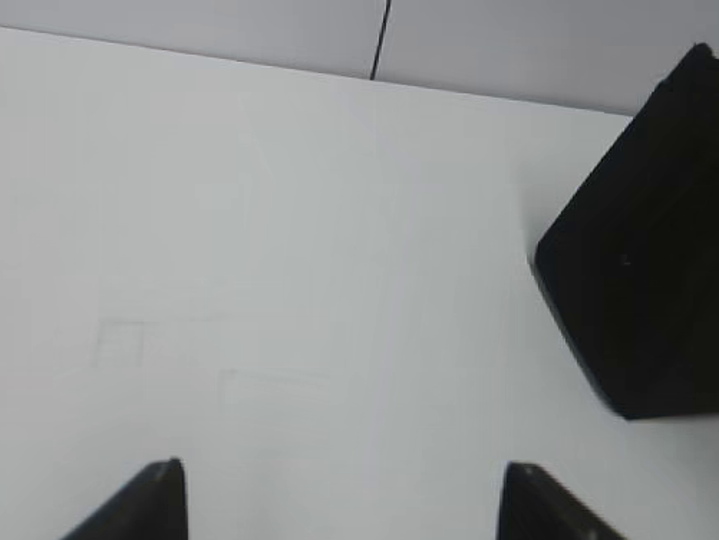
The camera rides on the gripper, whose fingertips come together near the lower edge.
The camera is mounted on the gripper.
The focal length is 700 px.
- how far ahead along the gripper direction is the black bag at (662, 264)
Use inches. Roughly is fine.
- 12 inches
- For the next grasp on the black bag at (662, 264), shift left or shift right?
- right
